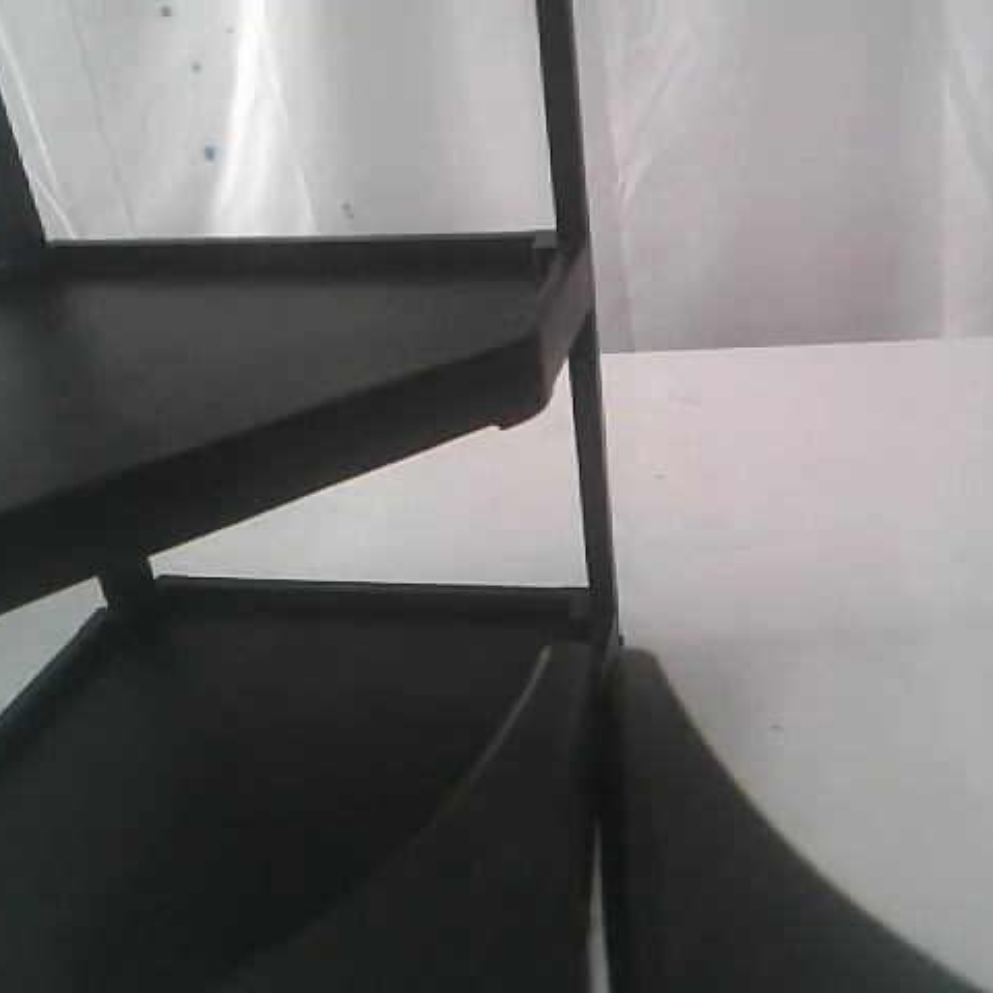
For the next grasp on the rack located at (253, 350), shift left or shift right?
left
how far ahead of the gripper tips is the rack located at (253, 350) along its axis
~16.4 cm
